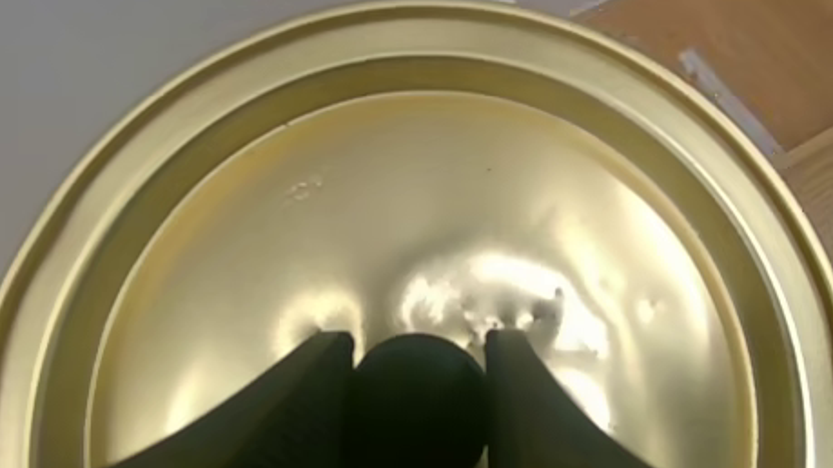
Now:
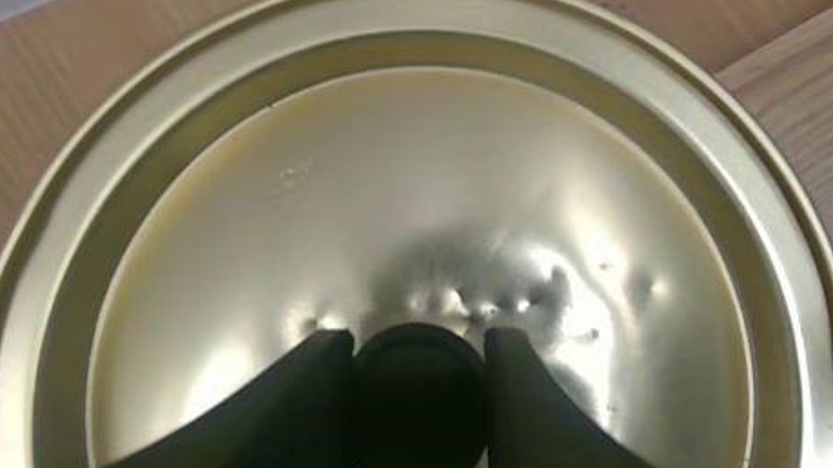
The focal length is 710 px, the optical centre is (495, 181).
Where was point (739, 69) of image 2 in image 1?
hidden
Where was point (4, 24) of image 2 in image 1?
hidden
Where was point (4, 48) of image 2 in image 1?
hidden
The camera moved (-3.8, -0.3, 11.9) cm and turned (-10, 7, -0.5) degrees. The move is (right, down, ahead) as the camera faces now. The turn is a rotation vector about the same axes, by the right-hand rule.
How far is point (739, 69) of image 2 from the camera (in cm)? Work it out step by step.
In image 1: hidden, so can't triangulate
Depth ~ 24.3 cm
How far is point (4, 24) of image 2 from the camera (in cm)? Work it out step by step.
In image 1: hidden, so can't triangulate
Depth ~ 24.3 cm
